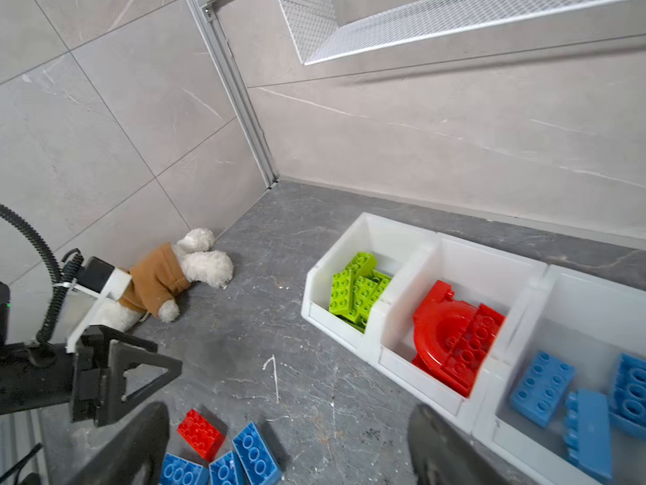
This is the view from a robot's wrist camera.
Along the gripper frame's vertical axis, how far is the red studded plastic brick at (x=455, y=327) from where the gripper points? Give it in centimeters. down: 15.3 cm
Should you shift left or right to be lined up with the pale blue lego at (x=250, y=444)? left
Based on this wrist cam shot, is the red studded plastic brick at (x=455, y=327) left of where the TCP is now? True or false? false
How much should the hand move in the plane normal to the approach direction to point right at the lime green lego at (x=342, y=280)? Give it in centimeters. right: 8.2 cm / down: 15.7 cm
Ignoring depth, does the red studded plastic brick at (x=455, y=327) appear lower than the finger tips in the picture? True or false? false
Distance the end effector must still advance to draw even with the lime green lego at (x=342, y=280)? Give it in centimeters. about 31.0 cm
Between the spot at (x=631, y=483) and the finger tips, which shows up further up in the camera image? the finger tips
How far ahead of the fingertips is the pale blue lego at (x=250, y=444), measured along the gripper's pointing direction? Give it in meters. about 0.166 m
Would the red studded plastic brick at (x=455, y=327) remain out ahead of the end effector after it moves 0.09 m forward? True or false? true
